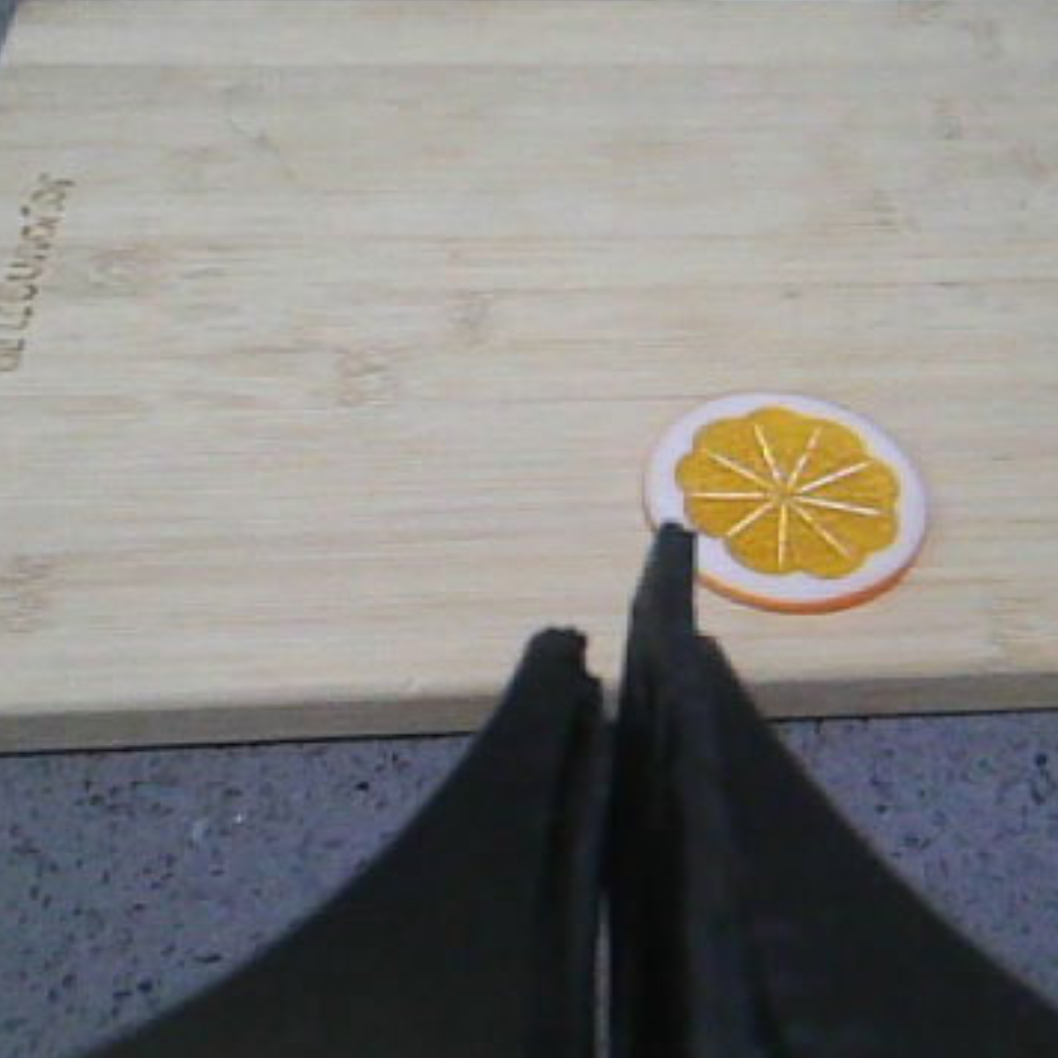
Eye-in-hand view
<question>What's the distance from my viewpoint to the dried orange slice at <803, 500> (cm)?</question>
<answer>29.9 centimeters.</answer>
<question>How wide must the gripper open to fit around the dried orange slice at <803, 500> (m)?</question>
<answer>It's about 0.057 meters across.</answer>
